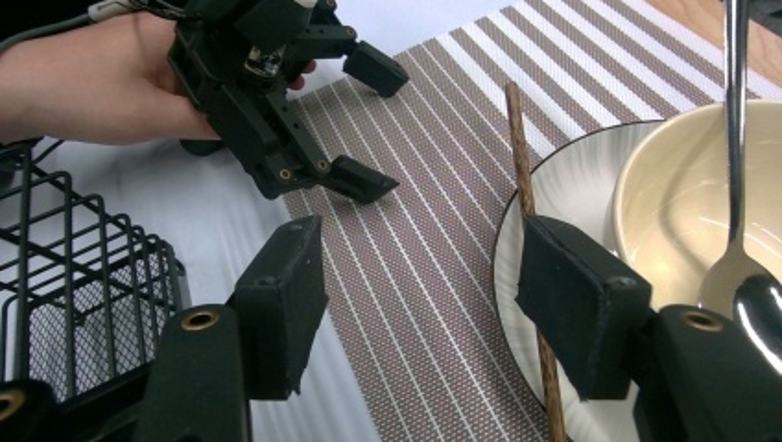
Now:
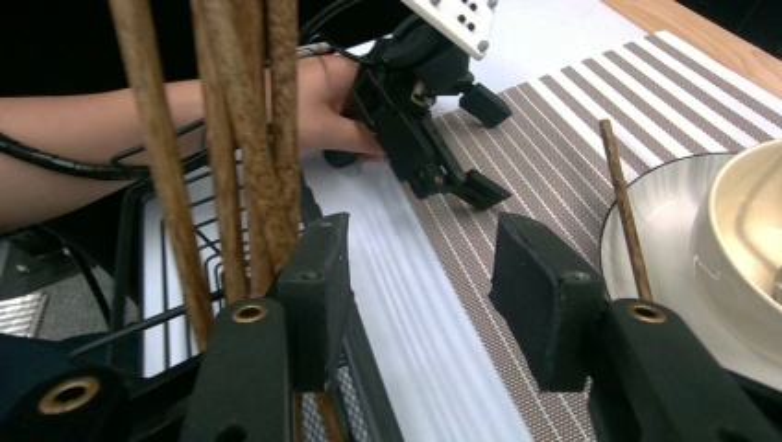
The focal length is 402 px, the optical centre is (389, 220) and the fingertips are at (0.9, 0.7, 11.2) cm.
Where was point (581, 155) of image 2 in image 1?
[492, 128]
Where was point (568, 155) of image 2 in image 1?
[477, 128]
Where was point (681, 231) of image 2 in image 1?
[597, 219]
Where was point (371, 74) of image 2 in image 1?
[181, 34]
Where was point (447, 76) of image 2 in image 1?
[279, 33]
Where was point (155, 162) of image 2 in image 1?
out of view
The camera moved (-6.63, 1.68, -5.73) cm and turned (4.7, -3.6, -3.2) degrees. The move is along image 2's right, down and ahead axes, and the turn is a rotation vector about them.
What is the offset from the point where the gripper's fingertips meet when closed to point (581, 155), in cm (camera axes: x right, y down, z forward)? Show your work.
Match in image 1: (492, 128)
Lens distortion: small
Corrected for the turn = (492, 128) rotated by (-4.7, 3.6, 3.2) degrees = (522, 167)
Shift in x = 522 - 581 = -59 px
Pixels from centre = 522 - 389 = 133 px
Depth = (focal length · move right - pixels from centre · move ahead) / shift = (402 · (-6.63) - 133 · (-5.73)) / (-59) = (-2665.26 - (-762.09)) / (-59) = -1903.17 / (-59) = 32.3 cm
Right of the camera = (x - centre x) · depth / focal length = (581 - 389) · 32.3 / 402 = 15.4 cm
Down from the camera = (y - centre y) · depth / focal length = (155 - 220) · 32.3 / 402 = -5.2 cm
From the fingertips = (right, down, depth) - fingertips = (15.4, -5.2, 32.3) - (0.9, 0.7, 11.2) = (14.5, -5.9, 21.1) cm
Is that point where the fingertips would close? no
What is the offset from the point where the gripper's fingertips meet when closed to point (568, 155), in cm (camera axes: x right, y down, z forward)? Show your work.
Match in image 1: (477, 128)
Lens distortion: small
Corrected for the turn = (477, 128) rotated by (-4.7, 3.6, 3.2) degrees = (506, 167)
Shift in x = 506 - 568 = -62 px
Pixels from centre = 506 - 389 = 117 px
Depth = (focal length · move right - pixels from centre · move ahead) / shift = (402 · (-6.63) - 117 · (-5.73)) / (-62) = (-2665.26 - (-670.41)) / (-62) = -1994.85 / (-62) = 32.2 cm
Right of the camera = (x - centre x) · depth / focal length = (568 - 389) · 32.2 / 402 = 14.3 cm
Down from the camera = (y - centre y) · depth / focal length = (155 - 220) · 32.2 / 402 = -5.2 cm
From the fingertips = (right, down, depth) - fingertips = (14.3, -5.2, 32.2) - (0.9, 0.7, 11.2) = (13.4, -5.9, 21.0) cm
Is that point where the fingertips would close? no
